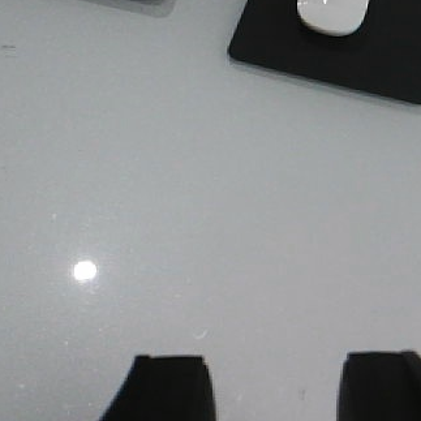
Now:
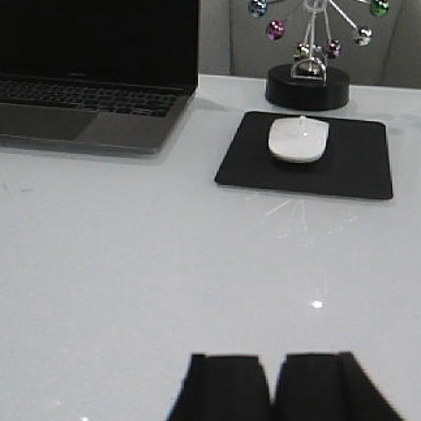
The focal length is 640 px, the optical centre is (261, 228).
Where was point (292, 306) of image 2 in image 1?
[296, 263]
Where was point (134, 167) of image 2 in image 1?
[136, 18]
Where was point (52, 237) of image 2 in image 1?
[38, 130]
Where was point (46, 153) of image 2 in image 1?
out of view
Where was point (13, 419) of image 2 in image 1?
out of view
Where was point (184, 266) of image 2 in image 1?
[184, 191]
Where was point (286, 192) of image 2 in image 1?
[309, 79]
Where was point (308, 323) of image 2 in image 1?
[310, 289]
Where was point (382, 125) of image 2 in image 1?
out of view
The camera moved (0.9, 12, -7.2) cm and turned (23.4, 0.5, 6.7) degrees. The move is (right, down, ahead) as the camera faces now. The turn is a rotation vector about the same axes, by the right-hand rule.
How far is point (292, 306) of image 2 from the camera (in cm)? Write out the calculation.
Match in image 1: (296, 263)
Lens distortion: small
Corrected for the turn = (296, 263) rotated by (-23.4, -0.5, -6.7) degrees = (315, 542)
Parallax in y = 542 − 306 = 236 px
Pixels from centre = 542 − 228 = 314 px
Depth = (focal length × move down − pixels from centre × move ahead) ÷ parallax = (640 × 12 − 314 × (-7.2)) ÷ 236 = (7680 − (-2260.8)) ÷ 236 = 9940.8 ÷ 236 = 42.1 cm
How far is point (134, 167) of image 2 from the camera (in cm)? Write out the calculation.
Match in image 1: (136, 18)
Lens distortion: small
Corrected for the turn = (136, 18) rotated by (-23.4, -0.5, -6.7) degrees = (128, 301)
Parallax in y = 301 − 167 = 134 px
Pixels from centre = 301 − 228 = 73 px
Depth = (focal length × move down − pixels from centre × move ahead) ÷ parallax = (640 × 12 − 73 × (-7.2)) ÷ 134 = (7680 − (-525.6)) ÷ 134 = 8205.6 ÷ 134 = 61.2 cm
